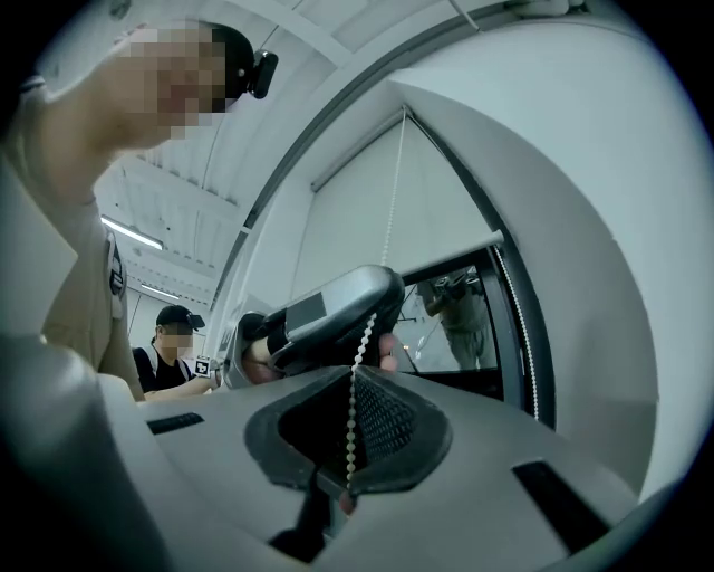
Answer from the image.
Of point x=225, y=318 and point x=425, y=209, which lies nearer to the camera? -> Point x=425, y=209.
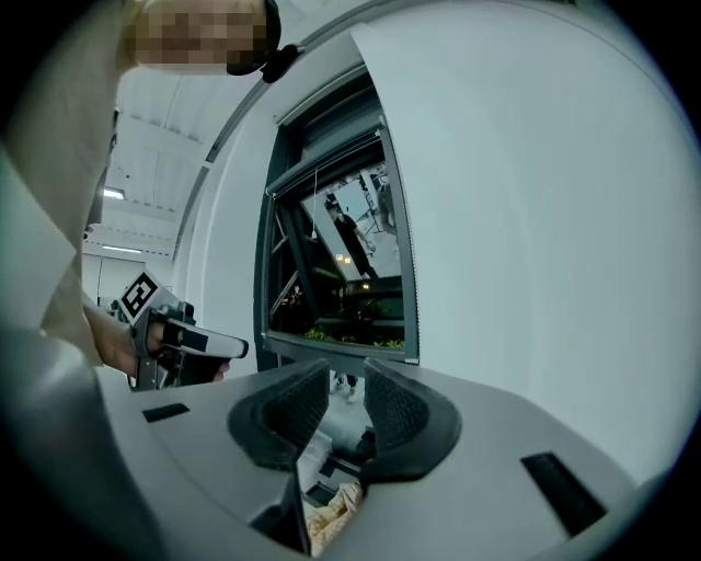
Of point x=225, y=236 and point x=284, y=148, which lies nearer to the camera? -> Point x=225, y=236.
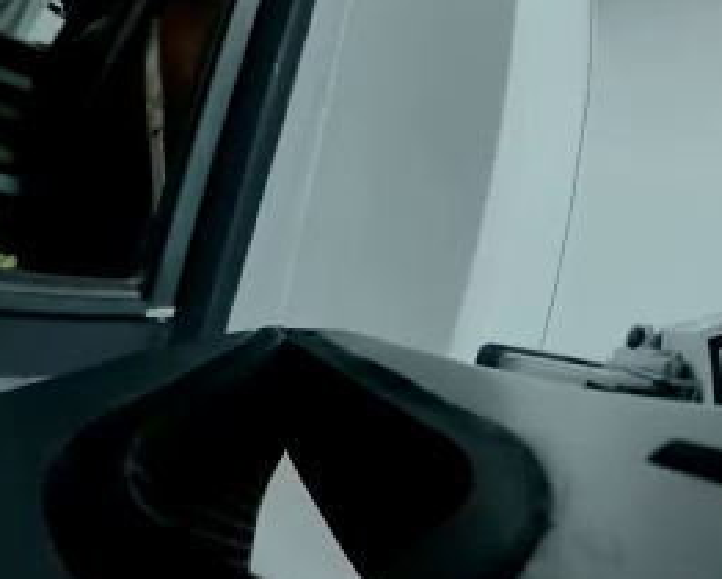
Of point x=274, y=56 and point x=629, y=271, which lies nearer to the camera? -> Point x=274, y=56.
